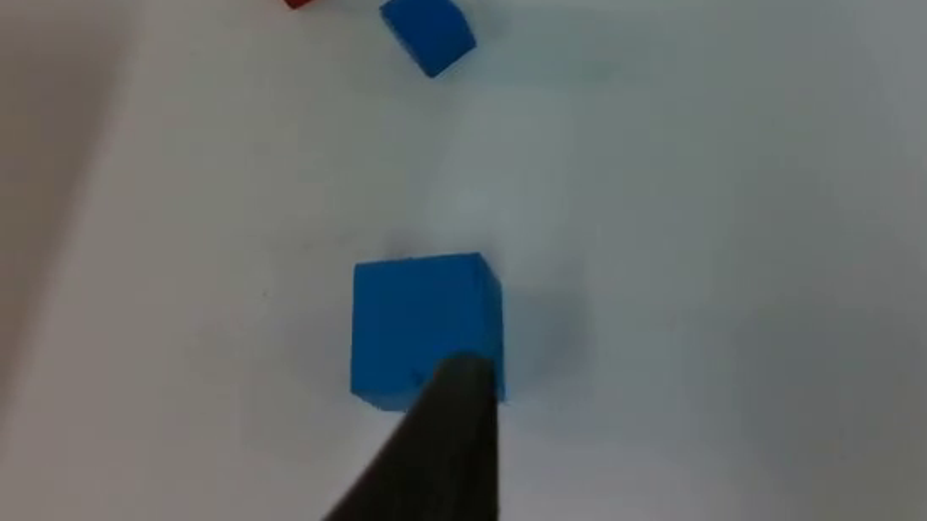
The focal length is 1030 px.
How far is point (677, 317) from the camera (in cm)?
42.1
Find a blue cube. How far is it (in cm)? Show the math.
Pixel: (430, 26)
Edges: (403, 44), (456, 5)
Apparent size = sqrt((456 - 403)**2 + (44 - 5)**2) = 66 px
Physical size ~ 2.9 cm
Depth = focal length * physical size / apparent size = 1030 * 2.9 / 66 = 45.3 cm
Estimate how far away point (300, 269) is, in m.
0.45
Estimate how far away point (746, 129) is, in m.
0.45
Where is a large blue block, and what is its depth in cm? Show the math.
Pixel: (423, 310)
Edges: (353, 334), (501, 330)
Apparent size = sqrt((501 - 353)**2 + (334 - 330)**2) = 148 px
Physical size ~ 5.8 cm
Depth = focal length * physical size / apparent size = 1030 * 5.8 / 148 = 40.4 cm
